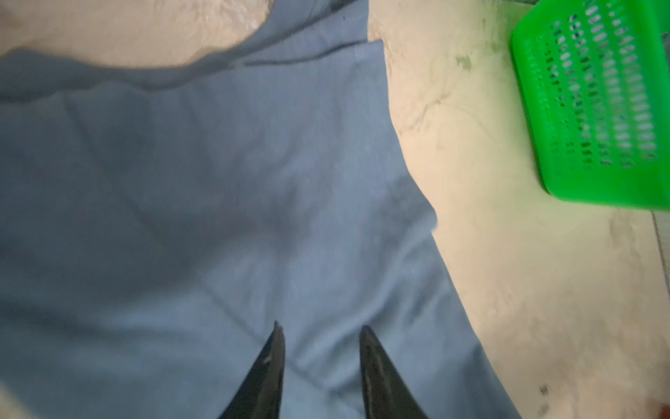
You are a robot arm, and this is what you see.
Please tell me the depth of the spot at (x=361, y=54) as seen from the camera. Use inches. Roughly 7.5 in.
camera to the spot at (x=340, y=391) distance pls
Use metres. Roughly 0.161 m.
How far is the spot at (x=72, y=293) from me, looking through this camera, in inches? Roughly 4.5 in.
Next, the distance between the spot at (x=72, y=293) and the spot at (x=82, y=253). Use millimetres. Roughly 18 mm.
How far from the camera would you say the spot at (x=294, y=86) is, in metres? Roughly 0.165 m.
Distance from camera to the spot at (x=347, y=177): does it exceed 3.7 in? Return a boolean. True
